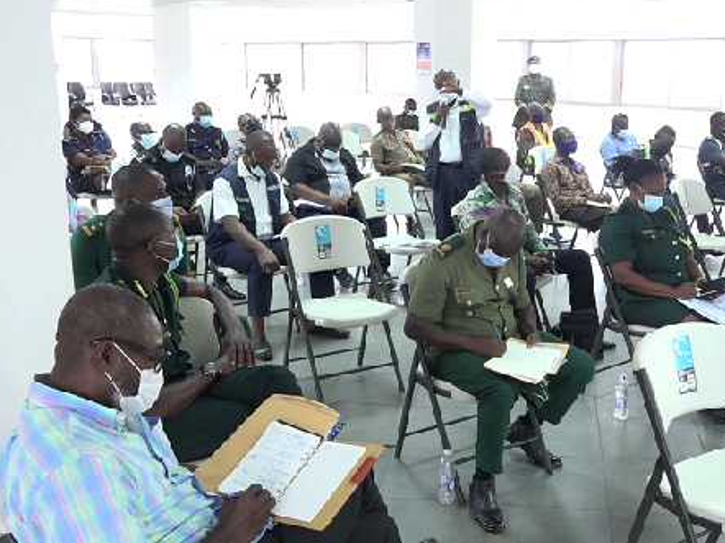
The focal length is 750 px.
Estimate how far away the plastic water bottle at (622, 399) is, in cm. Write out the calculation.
Opposite edges: (621, 374), (621, 420)
True size ≈ 23.1 cm
Apparent size = 420 - 374 = 46 px
Distance = focal length * true size / apparent size = 750 * 23.1 / 46 = 376.6 cm
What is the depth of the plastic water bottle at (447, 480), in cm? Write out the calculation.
Opposite edges: (446, 449), (446, 505)
True size ≈ 22.1 cm
Apparent size = 505 - 449 = 56 px
Distance = focal length * true size / apparent size = 750 * 22.1 / 56 = 296.0 cm
